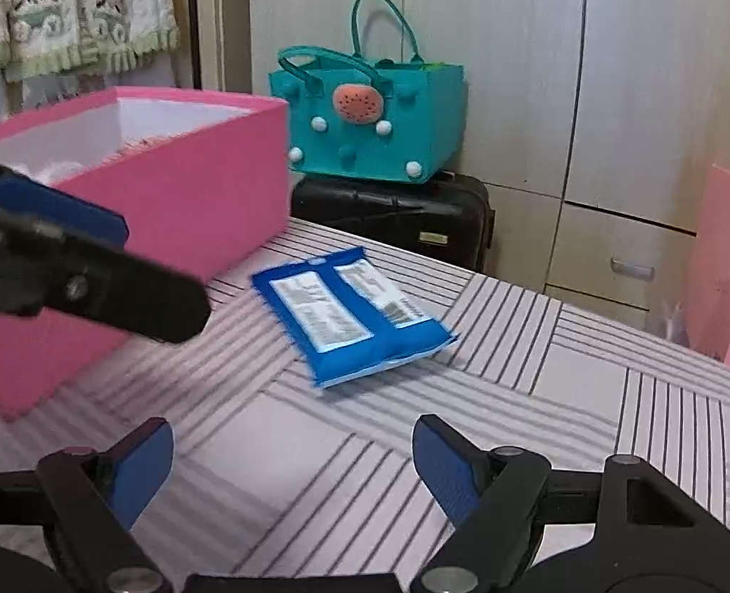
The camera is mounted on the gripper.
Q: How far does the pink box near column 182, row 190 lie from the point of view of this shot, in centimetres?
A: 30.6 centimetres
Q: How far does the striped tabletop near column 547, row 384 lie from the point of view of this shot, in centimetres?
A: 29.7 centimetres
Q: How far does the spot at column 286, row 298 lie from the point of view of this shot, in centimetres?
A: 32.7 centimetres
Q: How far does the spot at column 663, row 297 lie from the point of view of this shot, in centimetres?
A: 101.3 centimetres
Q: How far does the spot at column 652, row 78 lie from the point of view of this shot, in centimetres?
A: 82.9 centimetres
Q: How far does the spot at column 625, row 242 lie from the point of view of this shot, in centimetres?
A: 99.9 centimetres
